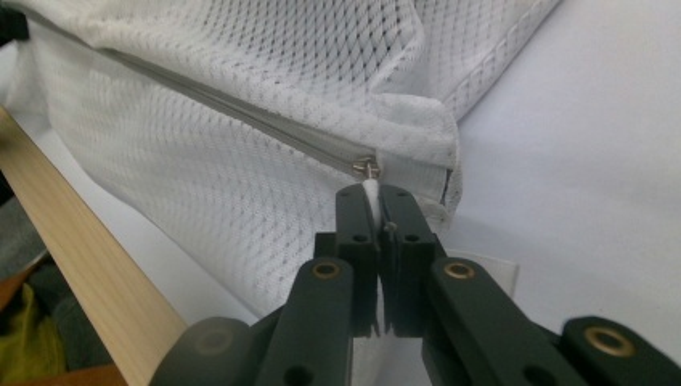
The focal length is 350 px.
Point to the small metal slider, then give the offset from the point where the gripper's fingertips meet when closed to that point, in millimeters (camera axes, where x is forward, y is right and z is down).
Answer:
(365, 166), offset (21, 1, -17)

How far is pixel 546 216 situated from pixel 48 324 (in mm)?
382

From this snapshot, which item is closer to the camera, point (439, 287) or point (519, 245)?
point (439, 287)

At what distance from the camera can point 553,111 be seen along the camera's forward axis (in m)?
0.17

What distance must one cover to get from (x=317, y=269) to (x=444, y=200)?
77mm

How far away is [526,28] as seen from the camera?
183 millimetres

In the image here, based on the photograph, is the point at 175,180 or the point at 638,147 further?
the point at 175,180

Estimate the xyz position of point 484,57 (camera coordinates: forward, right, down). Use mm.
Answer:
(171, 71, -67)

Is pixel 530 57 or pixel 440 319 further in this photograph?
pixel 530 57

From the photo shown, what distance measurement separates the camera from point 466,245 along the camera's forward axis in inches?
5.93

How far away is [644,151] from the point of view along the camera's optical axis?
0.14m

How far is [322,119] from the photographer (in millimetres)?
138

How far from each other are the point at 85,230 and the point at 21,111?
21.9 centimetres

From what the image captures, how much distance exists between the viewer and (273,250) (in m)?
0.14

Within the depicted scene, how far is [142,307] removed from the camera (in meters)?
0.19

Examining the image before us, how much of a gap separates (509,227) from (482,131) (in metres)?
0.05

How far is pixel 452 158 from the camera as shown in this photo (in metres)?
0.13

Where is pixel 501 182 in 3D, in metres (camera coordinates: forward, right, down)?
(0.159, 0.074, -0.005)
